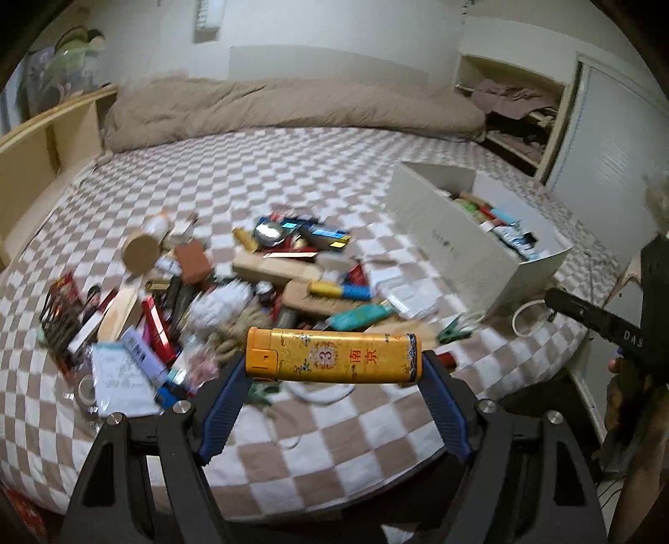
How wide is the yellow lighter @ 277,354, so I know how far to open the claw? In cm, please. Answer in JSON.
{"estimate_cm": 2}
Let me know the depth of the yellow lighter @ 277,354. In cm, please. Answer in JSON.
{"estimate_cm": 10}
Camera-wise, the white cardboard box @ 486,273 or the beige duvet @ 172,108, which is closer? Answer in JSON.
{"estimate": "white cardboard box"}
